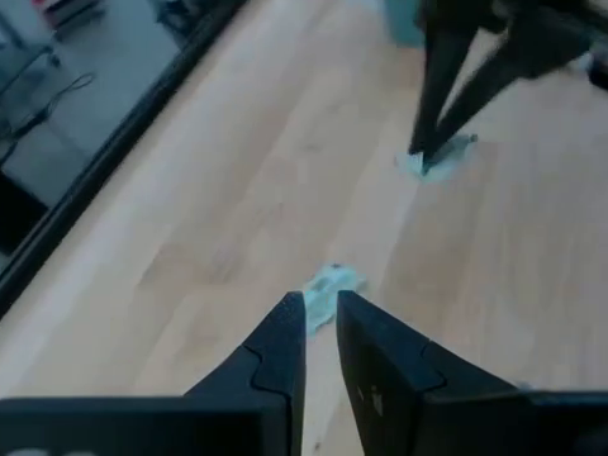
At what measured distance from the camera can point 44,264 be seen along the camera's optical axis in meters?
0.370

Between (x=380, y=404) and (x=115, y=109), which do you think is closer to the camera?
(x=380, y=404)

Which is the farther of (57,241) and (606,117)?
(57,241)

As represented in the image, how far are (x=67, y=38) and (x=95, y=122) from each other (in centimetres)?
114.2

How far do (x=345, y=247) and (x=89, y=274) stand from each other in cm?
22.6

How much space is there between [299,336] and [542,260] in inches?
9.83

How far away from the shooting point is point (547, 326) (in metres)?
0.251

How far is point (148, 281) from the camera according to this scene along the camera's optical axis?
1.091ft

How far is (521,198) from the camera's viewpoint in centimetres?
30.4

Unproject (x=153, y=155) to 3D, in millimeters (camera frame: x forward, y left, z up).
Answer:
(425, 159, 77)

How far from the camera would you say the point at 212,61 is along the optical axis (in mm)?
502

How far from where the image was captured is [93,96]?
2237 mm

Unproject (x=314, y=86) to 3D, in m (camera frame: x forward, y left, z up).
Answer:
(0.429, -0.010, 0.147)

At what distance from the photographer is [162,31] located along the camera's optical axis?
2.469 meters

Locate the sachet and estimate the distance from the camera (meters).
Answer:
(445, 160), 0.216 meters

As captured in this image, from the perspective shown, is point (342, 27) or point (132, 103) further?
point (132, 103)

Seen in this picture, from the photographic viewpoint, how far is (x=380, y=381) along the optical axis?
0.241ft

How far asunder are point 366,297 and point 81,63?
2.853 m
